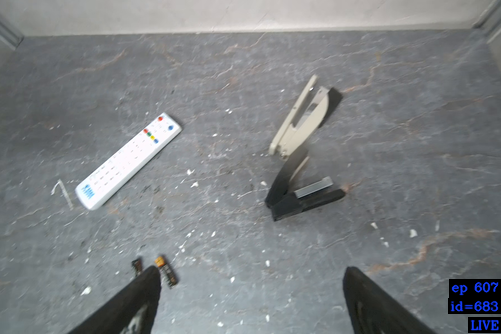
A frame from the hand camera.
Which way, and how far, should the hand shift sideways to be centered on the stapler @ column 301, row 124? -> 7.9 centimeters to the right
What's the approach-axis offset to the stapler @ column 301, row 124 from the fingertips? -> 22.8 centimeters
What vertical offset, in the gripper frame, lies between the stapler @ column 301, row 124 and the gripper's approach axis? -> 1.2 centimeters up
